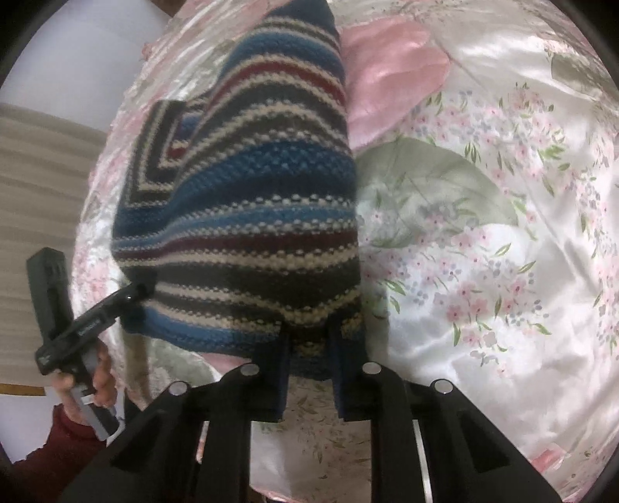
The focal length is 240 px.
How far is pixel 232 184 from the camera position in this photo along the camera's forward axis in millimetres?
96

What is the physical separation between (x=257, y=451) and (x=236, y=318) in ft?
0.419

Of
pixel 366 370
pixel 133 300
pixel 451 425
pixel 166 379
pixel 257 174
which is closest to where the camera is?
pixel 451 425

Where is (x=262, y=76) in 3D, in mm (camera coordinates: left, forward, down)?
(26, 97, -101)

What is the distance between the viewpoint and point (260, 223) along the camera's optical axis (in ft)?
0.312

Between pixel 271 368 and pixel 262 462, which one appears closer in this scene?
pixel 271 368

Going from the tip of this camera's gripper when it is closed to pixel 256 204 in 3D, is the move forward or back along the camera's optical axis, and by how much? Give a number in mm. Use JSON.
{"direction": "back", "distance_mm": 34}

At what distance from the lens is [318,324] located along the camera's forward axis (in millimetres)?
112

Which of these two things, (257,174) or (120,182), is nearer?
(257,174)

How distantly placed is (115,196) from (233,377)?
0.569m

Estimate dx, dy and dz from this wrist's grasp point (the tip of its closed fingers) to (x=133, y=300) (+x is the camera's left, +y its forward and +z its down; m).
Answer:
(0.170, 0.051, 0.000)

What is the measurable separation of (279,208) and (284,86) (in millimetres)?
76

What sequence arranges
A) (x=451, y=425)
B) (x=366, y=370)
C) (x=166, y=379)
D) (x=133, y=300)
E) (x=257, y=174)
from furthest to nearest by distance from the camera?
(x=166, y=379) > (x=133, y=300) > (x=257, y=174) > (x=366, y=370) > (x=451, y=425)

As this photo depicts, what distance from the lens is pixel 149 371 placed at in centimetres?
23.9

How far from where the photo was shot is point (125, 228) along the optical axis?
0.588 ft

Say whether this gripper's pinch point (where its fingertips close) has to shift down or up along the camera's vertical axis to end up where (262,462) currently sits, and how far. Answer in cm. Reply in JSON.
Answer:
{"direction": "down", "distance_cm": 11.9}

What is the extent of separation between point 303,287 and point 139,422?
0.088 m

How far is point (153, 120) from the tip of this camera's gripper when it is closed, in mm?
271

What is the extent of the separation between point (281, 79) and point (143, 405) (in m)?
0.451

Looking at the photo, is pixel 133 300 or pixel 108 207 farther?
pixel 108 207

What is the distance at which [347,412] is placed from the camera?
0.063 meters

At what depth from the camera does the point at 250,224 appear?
0.096 meters

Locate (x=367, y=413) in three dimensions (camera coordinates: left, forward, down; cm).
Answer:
(-1.8, 6.3, 4.7)

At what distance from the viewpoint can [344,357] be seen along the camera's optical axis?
8.2 cm

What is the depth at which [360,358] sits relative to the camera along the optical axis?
0.265 ft

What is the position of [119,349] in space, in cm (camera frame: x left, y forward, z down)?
(32.5, 28.9, 14.7)
